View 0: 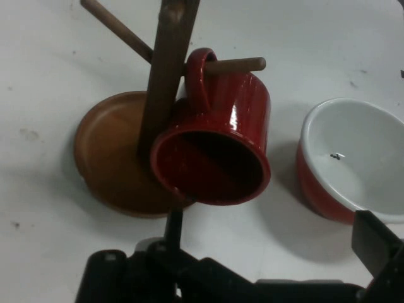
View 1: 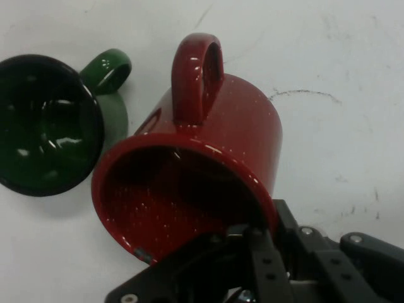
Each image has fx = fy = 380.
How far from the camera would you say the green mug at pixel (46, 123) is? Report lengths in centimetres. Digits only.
32.4
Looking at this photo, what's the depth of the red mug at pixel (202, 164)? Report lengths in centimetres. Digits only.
22.9
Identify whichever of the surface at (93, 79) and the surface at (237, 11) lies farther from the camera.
surface at (237, 11)
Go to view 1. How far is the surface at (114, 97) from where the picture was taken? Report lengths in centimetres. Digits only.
29.5
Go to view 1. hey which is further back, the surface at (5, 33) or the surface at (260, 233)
surface at (5, 33)
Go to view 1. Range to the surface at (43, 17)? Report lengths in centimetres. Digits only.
31.8
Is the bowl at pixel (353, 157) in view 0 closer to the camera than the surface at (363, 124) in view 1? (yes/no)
No.
